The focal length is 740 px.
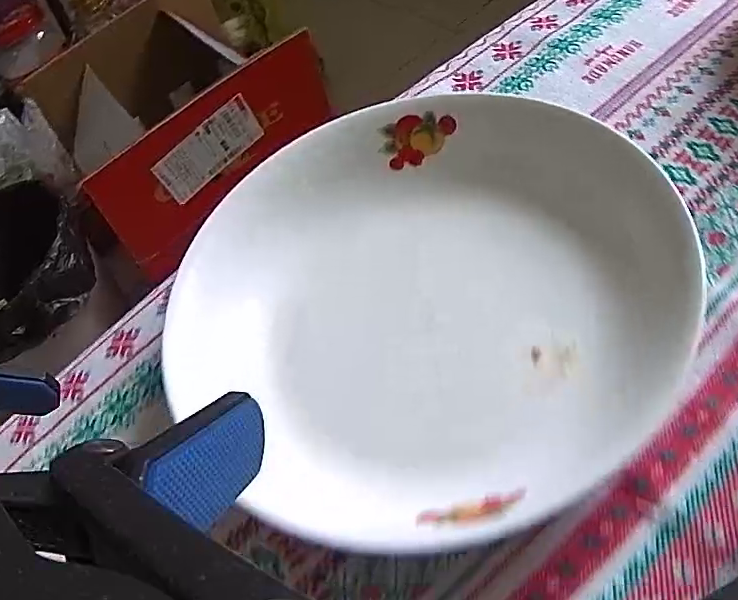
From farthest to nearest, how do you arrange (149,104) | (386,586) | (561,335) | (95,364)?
(149,104)
(95,364)
(561,335)
(386,586)

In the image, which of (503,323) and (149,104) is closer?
(503,323)

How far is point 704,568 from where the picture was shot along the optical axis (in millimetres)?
195

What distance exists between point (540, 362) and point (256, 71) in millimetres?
643

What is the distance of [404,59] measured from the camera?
1.344 meters

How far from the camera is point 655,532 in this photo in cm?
20.6

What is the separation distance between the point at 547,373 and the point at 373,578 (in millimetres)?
90

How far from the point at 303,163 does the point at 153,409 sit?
0.379ft

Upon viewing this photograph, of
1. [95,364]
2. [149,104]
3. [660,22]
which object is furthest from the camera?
[149,104]

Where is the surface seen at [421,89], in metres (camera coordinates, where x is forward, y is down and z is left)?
(0.352, -0.102, -0.024)

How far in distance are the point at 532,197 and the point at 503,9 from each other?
1210 mm

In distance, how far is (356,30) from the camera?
1.448m

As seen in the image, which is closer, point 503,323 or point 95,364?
point 503,323

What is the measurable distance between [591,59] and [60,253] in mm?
698

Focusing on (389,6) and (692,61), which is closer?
(692,61)

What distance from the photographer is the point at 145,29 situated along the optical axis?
0.998 metres

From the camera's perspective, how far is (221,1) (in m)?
1.236

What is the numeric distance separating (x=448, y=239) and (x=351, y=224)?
0.040 m

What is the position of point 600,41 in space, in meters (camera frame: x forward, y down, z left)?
(0.339, -0.128, -0.112)

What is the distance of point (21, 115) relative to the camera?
111.0 centimetres

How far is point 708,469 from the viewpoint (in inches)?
8.32

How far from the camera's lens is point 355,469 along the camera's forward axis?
0.236 meters

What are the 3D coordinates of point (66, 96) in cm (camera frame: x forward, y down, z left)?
(99.5, -28.0, 45.0)
